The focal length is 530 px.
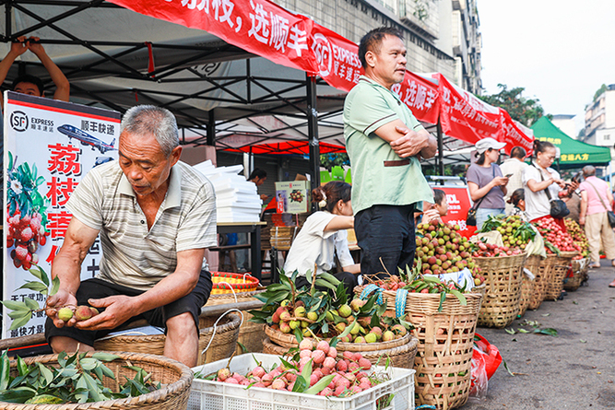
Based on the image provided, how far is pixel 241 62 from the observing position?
741 cm

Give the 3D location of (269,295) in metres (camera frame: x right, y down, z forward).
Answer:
(-0.21, 0.50, 2.91)

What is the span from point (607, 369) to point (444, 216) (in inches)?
115

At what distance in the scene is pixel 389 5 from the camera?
2064cm

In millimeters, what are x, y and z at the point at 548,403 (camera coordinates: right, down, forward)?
(1455, 1200, 3240)

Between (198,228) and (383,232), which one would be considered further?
(383,232)

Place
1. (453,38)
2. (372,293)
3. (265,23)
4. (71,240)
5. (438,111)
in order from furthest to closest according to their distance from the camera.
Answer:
(453,38)
(438,111)
(265,23)
(372,293)
(71,240)

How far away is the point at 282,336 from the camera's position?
102 inches

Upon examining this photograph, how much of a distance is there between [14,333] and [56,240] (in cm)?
54

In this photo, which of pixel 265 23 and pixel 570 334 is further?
pixel 570 334

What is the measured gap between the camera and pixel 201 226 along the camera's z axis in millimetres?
2492

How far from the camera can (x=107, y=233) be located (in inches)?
98.8

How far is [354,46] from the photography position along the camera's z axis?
5.47 m

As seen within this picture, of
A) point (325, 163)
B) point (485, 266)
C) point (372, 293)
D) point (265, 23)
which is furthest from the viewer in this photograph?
point (325, 163)

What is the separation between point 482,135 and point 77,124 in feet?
24.5

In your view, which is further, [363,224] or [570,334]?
[570,334]

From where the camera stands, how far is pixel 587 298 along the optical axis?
7.44 meters

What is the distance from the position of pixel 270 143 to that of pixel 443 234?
10073 millimetres

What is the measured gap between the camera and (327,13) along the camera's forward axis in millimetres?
15223

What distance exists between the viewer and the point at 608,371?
3900 mm

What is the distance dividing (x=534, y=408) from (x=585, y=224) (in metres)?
9.97

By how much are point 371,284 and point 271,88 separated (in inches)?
221

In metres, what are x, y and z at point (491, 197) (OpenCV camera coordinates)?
(2.35, -0.09, 6.84)
